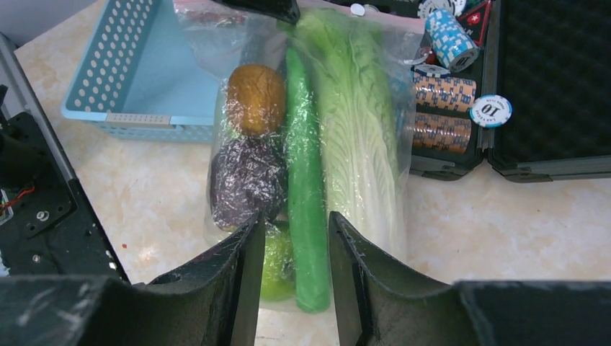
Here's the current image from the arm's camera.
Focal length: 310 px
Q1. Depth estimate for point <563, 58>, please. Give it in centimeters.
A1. 32.4

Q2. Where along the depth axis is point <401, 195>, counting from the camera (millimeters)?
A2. 268

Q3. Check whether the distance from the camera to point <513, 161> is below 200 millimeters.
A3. No

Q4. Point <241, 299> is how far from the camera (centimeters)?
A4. 8.6

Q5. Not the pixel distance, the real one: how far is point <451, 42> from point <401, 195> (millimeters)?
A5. 204

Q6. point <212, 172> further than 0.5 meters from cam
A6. No

